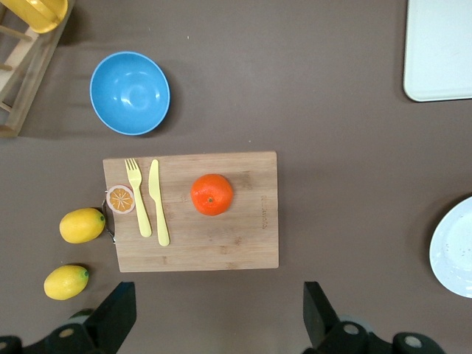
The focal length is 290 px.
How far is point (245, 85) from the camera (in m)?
0.52
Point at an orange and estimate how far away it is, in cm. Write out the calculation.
Position in the image: (212, 191)
Edge pixels: (202, 175), (221, 212)
Span in the image = sqrt((221 - 202)^2 + (212 - 175)^2) = 42 px
Actual span: about 7.3 cm
Distance = focal length * actual span / span in the image = 290 * 7.3 / 42 = 50.4 cm
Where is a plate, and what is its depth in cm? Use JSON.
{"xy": [451, 243], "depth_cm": 56.7}
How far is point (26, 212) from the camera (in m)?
0.58
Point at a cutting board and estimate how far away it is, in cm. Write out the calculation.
Position in the image: (238, 239)
Edge pixels: (113, 215), (277, 209)
Span in the image = sqrt((277 - 113)^2 + (215 - 209)^2) = 164 px
Actual span: about 32.3 cm
Distance = focal length * actual span / span in the image = 290 * 32.3 / 164 = 57.1 cm
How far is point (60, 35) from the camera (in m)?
0.51
